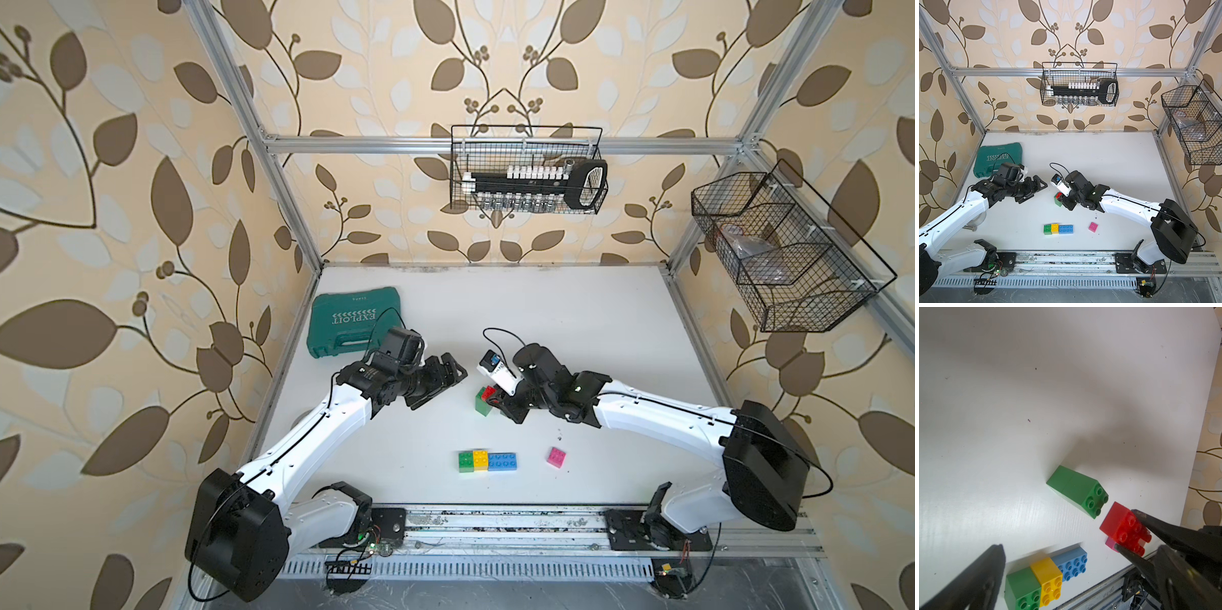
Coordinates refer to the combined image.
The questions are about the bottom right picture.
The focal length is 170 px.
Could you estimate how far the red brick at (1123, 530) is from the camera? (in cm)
18.0 cm

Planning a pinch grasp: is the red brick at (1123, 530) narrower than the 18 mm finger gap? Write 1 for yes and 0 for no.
0

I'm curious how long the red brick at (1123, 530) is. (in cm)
5.5 cm

